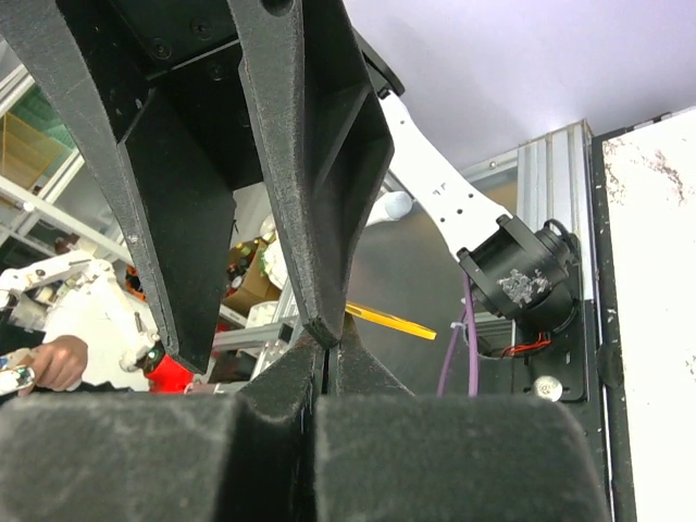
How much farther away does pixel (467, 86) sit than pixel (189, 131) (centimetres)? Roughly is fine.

about 45 cm

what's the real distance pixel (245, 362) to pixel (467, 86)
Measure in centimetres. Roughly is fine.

about 62 cm

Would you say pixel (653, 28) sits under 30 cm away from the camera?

no

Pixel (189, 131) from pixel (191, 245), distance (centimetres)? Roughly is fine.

about 4 cm

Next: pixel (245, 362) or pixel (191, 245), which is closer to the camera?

pixel (191, 245)

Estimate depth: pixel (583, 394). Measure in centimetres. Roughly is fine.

about 40 cm

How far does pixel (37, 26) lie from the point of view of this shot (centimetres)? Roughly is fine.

about 10 cm

